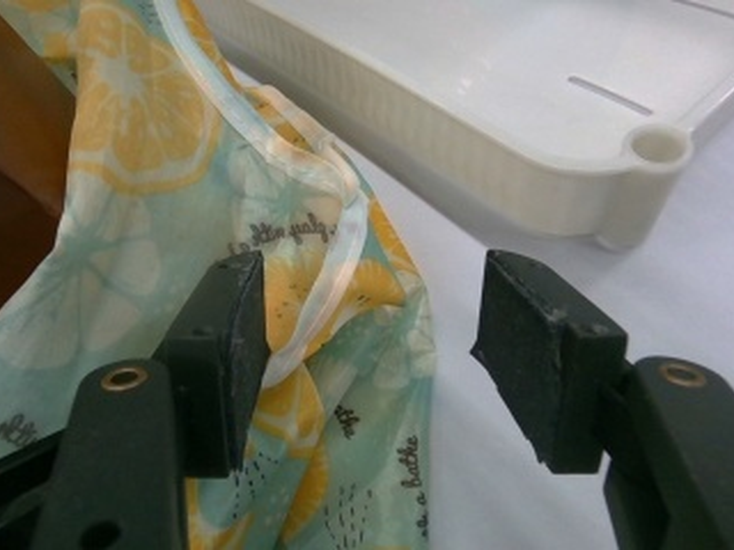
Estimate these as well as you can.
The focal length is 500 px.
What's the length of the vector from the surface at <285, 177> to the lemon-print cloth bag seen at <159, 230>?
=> Approx. 3.8 cm.
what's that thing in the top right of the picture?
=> it's a white plastic tray with a ribbed side and a hollow round post at its corner.
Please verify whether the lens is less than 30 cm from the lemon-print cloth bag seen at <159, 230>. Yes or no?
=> Yes.
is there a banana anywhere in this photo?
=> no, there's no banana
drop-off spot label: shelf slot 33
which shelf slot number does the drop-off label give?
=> the label gives shelf slot 33.
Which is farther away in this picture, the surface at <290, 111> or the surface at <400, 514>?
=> The surface at <290, 111>.
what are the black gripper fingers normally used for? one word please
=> grasping
